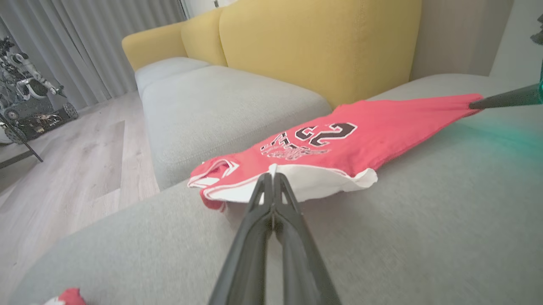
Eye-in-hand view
**What depth does the camera see pixel (435,202) at in m?**
0.228 m

**Farther one, pixel (235,74) or pixel (459,293)?**
pixel (235,74)

**depth from camera for pixel (463,82)
Report lengths in m.**
0.494 m

**What's the camera's distance to pixel (89,82) in m?**
2.679 m

**Distance, pixel (478,68) to pixel (459,293) in m?**
0.826 m

**How far away from the viewer does pixel (177,44) sit in m?**
2.272 m

**please estimate depth for pixel (478,68)
Report lengths in m.**
0.646 m

**Distance from pixel (235,74) to pixel (463,82) in m?**
0.869 m

